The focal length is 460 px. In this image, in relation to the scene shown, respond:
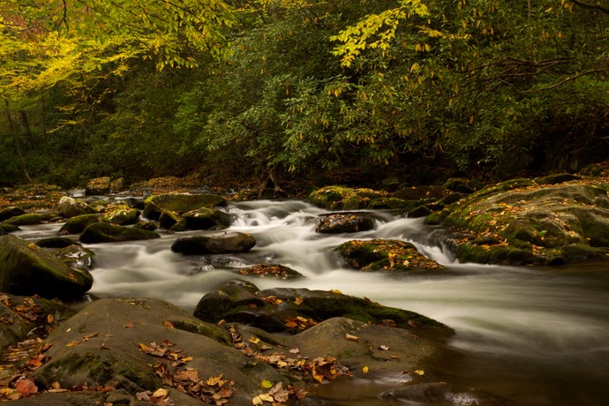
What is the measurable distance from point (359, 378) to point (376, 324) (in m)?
1.57

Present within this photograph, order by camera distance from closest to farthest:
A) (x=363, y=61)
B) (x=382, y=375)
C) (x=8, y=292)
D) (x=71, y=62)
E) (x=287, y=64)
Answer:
(x=382, y=375) → (x=8, y=292) → (x=363, y=61) → (x=287, y=64) → (x=71, y=62)

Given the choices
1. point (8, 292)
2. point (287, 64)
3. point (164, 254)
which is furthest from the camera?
point (287, 64)

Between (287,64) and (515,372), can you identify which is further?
(287,64)

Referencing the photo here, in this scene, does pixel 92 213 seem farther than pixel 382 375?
Yes

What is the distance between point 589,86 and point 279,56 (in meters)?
9.43

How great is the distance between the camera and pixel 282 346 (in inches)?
177

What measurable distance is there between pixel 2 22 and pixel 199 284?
9.58 m

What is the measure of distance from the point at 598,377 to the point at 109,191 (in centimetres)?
2228

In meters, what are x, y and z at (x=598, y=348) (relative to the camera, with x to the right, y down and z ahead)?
(3.00, 1.48, 4.70)

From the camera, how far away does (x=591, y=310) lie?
570 cm

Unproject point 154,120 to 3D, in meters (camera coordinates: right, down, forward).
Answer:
(-8.07, -4.45, 24.89)

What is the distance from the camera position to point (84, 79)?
26.9 meters

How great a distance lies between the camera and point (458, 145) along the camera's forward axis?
14531mm

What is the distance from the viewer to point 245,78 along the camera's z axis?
660 inches

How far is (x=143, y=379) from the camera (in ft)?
9.94

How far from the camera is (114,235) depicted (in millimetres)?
10508

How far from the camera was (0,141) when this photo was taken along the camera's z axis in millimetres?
26453

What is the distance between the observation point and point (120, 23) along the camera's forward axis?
7.62 metres

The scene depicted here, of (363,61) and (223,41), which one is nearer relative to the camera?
(223,41)

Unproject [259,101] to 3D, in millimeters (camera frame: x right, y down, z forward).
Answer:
(-1561, -3570, 16156)

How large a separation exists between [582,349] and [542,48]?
5663 millimetres

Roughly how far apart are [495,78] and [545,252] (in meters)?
3.09
